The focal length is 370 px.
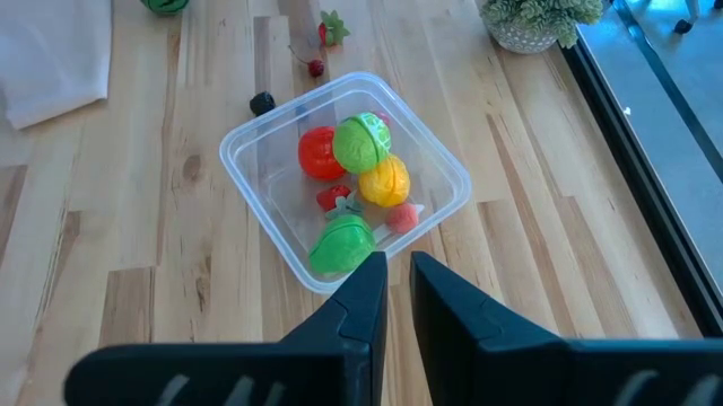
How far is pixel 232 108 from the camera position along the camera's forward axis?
0.40 m

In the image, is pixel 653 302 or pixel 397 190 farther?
pixel 653 302

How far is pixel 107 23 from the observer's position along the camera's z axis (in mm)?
433

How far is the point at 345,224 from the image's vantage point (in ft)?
1.02

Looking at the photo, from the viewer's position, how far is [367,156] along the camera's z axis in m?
0.32

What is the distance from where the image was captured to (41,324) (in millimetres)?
298

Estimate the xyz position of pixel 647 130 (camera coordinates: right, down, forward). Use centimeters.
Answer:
(125.0, -32.8, 159.6)

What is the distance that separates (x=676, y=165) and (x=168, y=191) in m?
1.92

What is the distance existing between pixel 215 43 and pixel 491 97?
344 millimetres

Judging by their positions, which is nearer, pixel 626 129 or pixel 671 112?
pixel 626 129

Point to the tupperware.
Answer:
(343, 175)

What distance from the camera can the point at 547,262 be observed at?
36.9 centimetres

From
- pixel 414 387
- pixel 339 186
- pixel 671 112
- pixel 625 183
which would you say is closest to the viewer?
pixel 414 387

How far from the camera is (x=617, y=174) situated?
0.42m

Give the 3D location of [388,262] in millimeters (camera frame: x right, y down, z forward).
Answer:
(23, 55, 349)

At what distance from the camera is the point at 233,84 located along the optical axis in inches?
16.47

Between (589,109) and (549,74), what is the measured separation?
68mm

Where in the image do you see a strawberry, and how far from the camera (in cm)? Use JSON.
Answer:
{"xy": [331, 27], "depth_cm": 45.5}

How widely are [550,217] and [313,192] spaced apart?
0.25 meters
